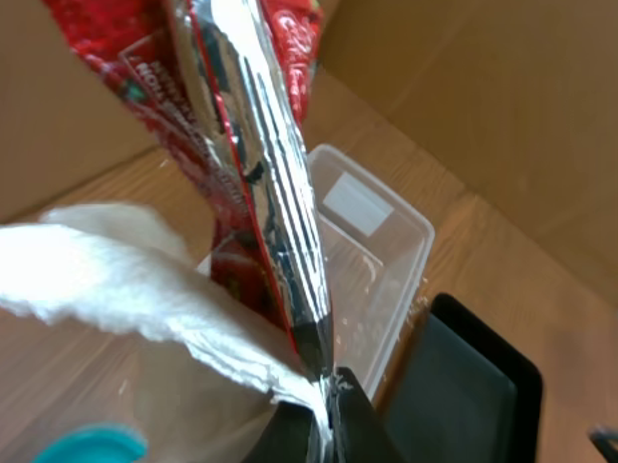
estimated depth of the white sheet at x=100, y=284 (centimetres) = 10
the tub at x=366, y=244 z-depth (centimetres) = 61
the spot at x=479, y=148 or the wrapper at x=239, y=138 farther away = spot at x=479, y=148
the spot at x=124, y=183 depth from viewpoint (centimetres) = 51
the spot at x=355, y=152 vs the spot at x=59, y=36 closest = spot at x=59, y=36
the wrapper at x=239, y=138 to the tub at x=366, y=244 dist (centimetres) = 54
line length the spot at x=479, y=148 to the white sheet at x=100, y=284 (centimetres) = 83
